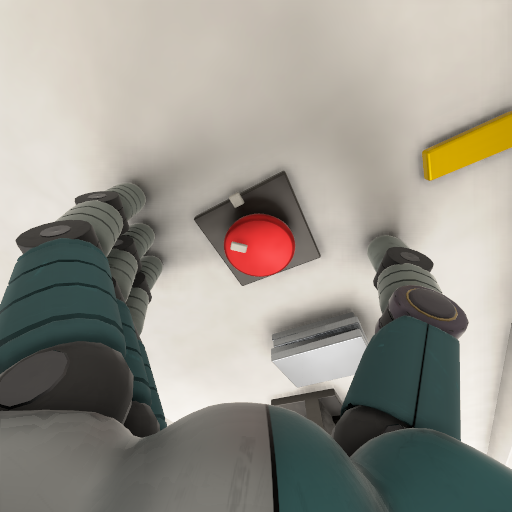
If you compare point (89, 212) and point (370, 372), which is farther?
point (89, 212)

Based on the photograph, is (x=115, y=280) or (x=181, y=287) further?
(x=181, y=287)

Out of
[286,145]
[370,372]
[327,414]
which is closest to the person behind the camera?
[370,372]

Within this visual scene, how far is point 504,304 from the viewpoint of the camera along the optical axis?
0.798 ft

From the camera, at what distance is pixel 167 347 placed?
12.68 inches

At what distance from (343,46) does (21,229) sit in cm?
32.2

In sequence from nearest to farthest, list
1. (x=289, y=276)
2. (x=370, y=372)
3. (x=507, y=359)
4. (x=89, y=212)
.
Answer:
(x=370, y=372), (x=89, y=212), (x=289, y=276), (x=507, y=359)

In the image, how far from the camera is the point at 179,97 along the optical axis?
0.491ft

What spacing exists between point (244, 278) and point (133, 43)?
0.648 ft

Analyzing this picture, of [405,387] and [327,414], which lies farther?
[327,414]

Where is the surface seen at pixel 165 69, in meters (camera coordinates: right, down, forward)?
(-0.060, -0.124, 0.141)

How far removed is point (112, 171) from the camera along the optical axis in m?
0.18

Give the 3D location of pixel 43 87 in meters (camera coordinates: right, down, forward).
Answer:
(-0.150, -0.119, 0.150)

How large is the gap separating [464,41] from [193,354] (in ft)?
1.35

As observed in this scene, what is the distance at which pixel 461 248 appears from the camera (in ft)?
0.68

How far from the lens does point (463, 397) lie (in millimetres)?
365

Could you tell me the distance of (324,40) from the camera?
130mm

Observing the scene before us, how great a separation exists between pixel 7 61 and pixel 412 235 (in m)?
0.34

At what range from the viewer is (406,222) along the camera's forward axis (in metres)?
0.19

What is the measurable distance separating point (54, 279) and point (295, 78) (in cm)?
17.1

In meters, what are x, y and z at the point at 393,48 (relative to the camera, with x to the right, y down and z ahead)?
(0.085, -0.128, 0.131)

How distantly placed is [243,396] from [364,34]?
1.611 feet

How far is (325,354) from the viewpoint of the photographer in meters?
0.24
